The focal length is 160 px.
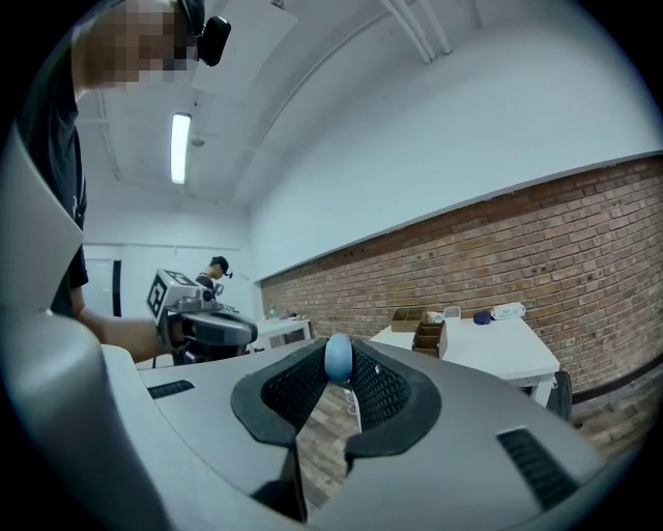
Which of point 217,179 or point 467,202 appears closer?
point 467,202

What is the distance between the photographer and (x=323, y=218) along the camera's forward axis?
4.747ft

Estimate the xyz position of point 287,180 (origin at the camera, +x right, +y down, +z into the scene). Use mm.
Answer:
(-656, -1144, 1980)

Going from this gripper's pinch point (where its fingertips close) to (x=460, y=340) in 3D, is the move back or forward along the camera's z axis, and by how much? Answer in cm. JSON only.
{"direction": "forward", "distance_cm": 43.0}

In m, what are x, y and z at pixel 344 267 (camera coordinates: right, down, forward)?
(0.090, 0.034, 1.435)

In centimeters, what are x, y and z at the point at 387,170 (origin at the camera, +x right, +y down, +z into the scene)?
(37.8, -65.9, 98.7)

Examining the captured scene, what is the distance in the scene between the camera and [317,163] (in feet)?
5.019

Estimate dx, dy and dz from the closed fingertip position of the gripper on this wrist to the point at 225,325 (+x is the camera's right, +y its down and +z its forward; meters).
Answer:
(-0.130, 0.025, 0.060)

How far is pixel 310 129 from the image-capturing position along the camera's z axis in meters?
1.651

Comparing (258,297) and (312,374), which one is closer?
(312,374)

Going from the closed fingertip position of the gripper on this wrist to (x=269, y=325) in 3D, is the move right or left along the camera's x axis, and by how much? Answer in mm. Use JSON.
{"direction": "left", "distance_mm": 759}

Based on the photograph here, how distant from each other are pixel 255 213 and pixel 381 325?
9.969 ft

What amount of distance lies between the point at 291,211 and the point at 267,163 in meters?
1.119

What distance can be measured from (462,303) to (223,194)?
155.65 inches

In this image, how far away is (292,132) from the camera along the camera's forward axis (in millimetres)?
1689

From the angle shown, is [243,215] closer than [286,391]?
No

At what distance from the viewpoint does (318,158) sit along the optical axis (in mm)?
1523

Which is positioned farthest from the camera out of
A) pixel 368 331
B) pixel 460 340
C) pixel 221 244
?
pixel 221 244

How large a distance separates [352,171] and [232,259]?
283.5 cm

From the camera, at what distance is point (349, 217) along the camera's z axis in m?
1.233

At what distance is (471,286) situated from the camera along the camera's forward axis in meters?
0.736

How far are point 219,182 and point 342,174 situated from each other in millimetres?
2554

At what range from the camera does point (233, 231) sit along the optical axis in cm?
292.5

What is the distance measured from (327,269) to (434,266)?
98.7cm

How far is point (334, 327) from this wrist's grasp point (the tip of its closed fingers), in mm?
1523

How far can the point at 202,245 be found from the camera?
249.2 centimetres

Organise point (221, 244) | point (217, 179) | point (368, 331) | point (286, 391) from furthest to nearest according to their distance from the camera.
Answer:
point (221, 244), point (217, 179), point (368, 331), point (286, 391)
